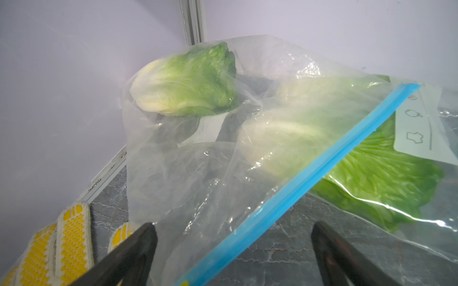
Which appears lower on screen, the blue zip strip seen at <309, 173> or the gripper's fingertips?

The gripper's fingertips

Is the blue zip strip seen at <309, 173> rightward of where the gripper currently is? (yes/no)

Yes

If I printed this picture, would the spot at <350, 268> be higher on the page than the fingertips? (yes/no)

No

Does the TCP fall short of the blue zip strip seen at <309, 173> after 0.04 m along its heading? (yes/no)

No

